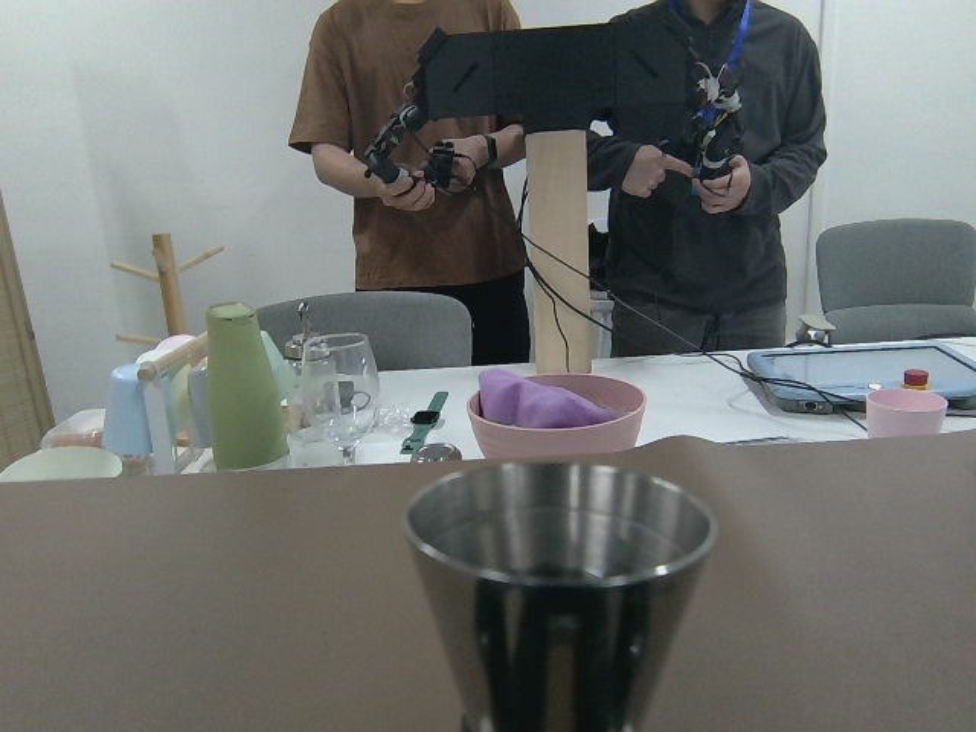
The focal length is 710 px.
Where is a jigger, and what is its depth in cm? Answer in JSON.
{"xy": [526, 632], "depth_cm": 18.5}
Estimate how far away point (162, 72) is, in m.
2.301
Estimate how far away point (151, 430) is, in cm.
73.8
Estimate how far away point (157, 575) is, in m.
0.464
